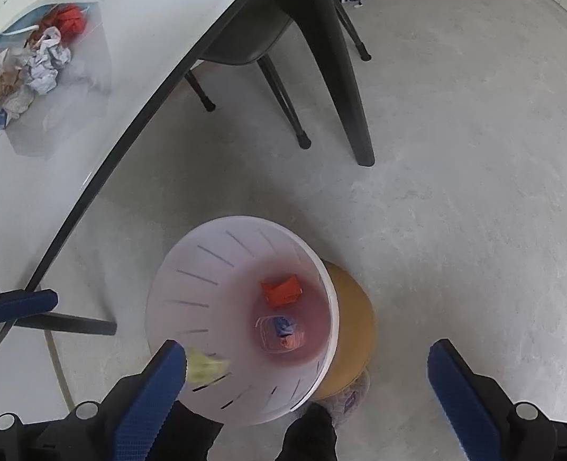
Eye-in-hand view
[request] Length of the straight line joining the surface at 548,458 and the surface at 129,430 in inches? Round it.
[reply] 4 in
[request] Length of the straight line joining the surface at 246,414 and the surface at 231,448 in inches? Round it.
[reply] 26 in
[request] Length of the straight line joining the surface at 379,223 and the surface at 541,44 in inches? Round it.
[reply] 43 in
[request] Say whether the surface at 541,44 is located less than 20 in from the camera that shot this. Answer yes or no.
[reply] no
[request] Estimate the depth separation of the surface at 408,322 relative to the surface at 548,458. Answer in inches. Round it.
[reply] 30 in
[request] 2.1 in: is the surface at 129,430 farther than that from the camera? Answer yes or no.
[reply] yes
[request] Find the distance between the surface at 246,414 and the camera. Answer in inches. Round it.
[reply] 14 in
